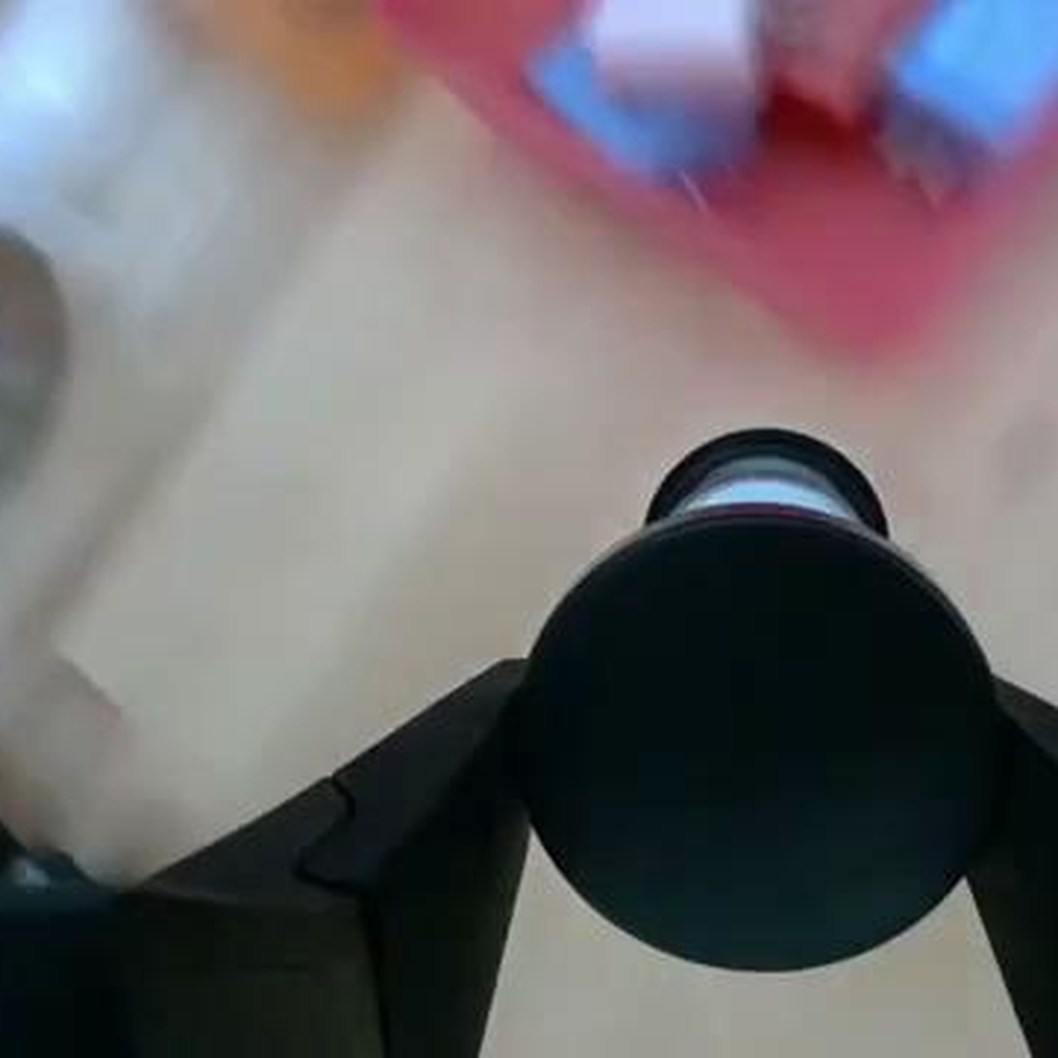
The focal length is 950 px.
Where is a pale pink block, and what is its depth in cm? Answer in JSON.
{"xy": [712, 57], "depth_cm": 25.0}
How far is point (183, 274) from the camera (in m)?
0.352
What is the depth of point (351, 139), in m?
0.341
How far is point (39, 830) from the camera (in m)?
0.324
